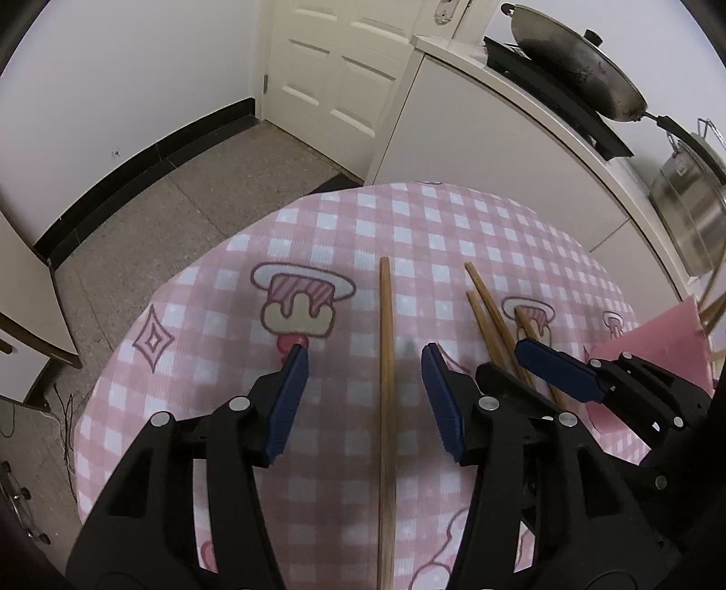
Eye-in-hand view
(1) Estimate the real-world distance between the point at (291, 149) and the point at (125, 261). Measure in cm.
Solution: 90.1 centimeters
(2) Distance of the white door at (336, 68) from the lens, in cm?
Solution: 87.4 centimeters
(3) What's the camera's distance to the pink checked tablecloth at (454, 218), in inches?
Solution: 7.7 inches
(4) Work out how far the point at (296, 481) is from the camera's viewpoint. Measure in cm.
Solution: 9.6 centimeters
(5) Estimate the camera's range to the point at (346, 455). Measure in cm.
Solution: 10.7 centimeters
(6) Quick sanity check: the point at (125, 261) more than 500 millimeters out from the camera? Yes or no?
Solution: Yes
